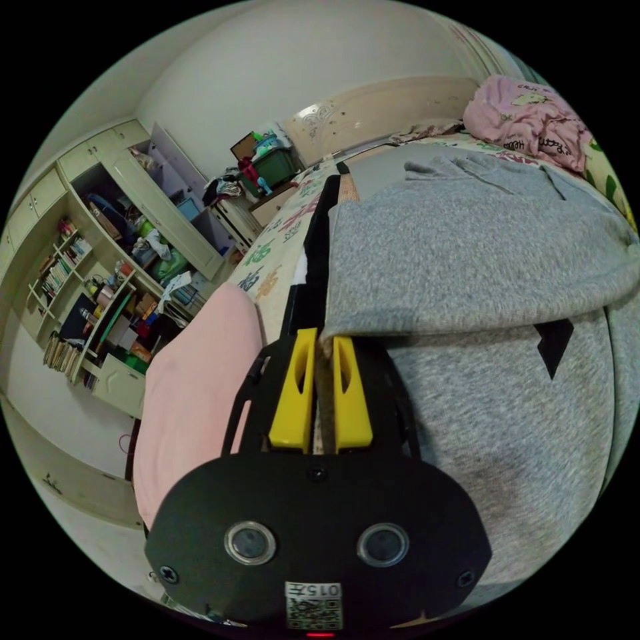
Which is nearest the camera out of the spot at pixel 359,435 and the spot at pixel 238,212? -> the spot at pixel 359,435
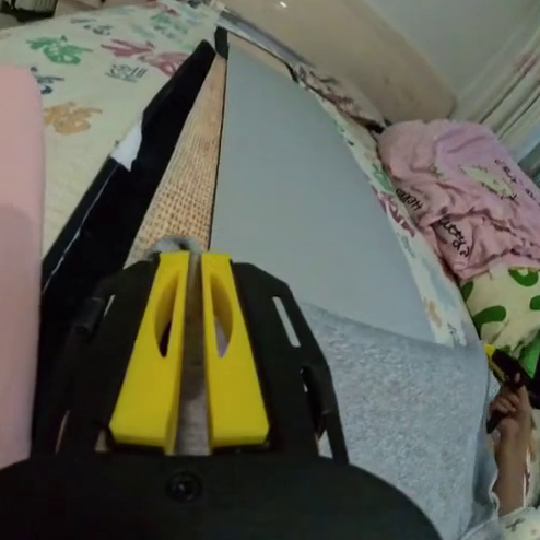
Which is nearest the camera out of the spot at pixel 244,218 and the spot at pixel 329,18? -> the spot at pixel 244,218
